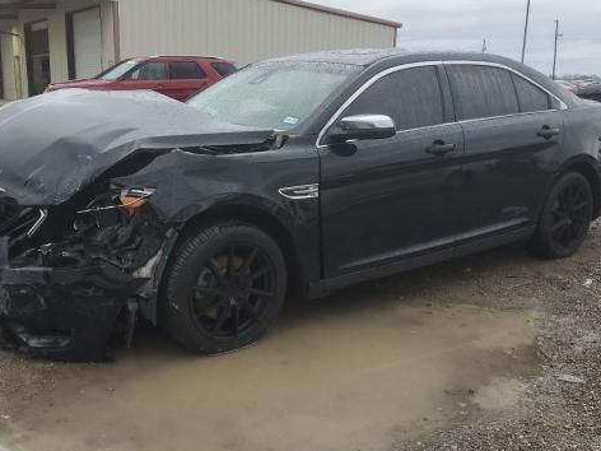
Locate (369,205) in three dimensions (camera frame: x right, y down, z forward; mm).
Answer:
(409, -117, 4080)

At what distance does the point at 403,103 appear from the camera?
4357 millimetres

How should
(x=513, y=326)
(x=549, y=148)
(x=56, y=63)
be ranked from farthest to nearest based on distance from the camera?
(x=56, y=63) → (x=549, y=148) → (x=513, y=326)

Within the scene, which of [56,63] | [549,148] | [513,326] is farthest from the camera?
[56,63]

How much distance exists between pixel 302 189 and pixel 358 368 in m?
1.00

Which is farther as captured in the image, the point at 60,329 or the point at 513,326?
the point at 513,326

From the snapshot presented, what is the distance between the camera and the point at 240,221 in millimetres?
3643

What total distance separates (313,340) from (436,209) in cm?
120

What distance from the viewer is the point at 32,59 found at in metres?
27.2

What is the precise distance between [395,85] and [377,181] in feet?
2.24

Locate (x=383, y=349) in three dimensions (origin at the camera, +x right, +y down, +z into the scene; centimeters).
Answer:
(47, 69, 389)

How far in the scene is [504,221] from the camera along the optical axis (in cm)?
495

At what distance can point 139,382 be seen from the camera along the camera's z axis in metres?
3.40

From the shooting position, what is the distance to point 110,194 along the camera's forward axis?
3.37 meters

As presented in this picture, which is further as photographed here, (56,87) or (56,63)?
(56,63)

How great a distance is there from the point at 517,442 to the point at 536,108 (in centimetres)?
297

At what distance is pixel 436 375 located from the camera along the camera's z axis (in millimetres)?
3607

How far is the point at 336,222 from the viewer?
13.0 feet

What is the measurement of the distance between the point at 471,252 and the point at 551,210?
3.17 ft

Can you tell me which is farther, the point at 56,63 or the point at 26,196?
the point at 56,63

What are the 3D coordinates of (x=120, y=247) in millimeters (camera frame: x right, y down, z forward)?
(-870, 107, 3301)

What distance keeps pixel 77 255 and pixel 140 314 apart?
17.5 inches

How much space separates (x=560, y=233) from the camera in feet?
18.0
